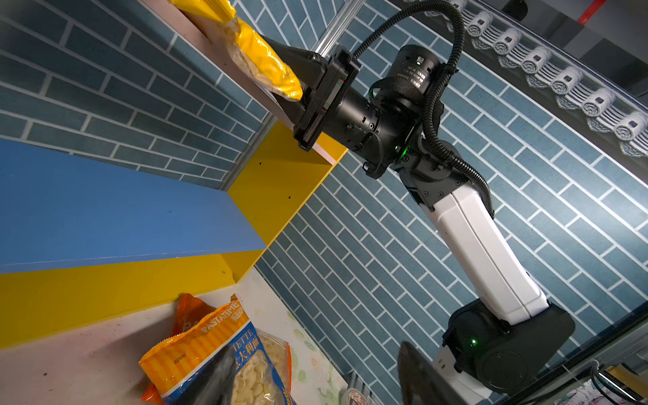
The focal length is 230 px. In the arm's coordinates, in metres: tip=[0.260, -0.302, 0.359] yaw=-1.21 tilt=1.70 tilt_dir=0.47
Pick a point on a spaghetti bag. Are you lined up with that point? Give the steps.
Spaghetti bag: at (179, 360)
Spot straight below the gripper: below the picture
Error right in the picture ~ -0.016 m
Error up in the picture ~ 0.178 m
Picture right, in the arm's axes = (cos(yaw), sin(yaw)) = (cos(-1.21), sin(-1.21)) = (0.353, -0.936)
Picture up, in the arm's axes = (-sin(yaw), cos(yaw)) = (0.936, 0.353)
Move = error right * picture right + error up * picture up = -0.016 * (0.353, -0.936) + 0.178 * (0.936, 0.353) = (0.161, 0.078) m
Target = tip + move = (0.260, -0.302) + (0.161, 0.078) = (0.421, -0.224) m
Length of the move = sqrt(0.161**2 + 0.078**2) = 0.179 m
Lined up (within 0.02 m)? 0.179 >= 0.02, so no
